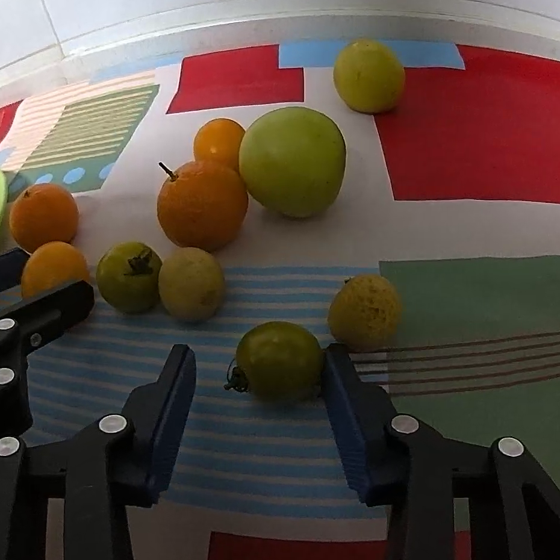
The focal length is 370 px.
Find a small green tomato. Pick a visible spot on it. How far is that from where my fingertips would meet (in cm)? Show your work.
Where the fingertips would meet: pixel (260, 355), depth ≈ 12.9 cm
Small green tomato: pixel (279, 360), depth ≈ 10.8 cm
Ahead = object depth - fingertip depth = 10.8 - 12.9 = -2.1 cm
Right of the fingertips ≈ 0.5 cm
Down from the fingertips ≈ -0.4 cm
Distance = √(ahead² + right² + down²) = √((-2.1)² + 0.5² + (-0.4)²) = 2.2 cm
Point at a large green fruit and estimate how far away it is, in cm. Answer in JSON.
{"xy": [292, 162], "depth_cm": 14.6}
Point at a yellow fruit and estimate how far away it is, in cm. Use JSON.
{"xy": [368, 76], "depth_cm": 20.2}
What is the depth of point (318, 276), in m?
0.153
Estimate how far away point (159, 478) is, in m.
0.068
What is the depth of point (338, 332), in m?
0.121
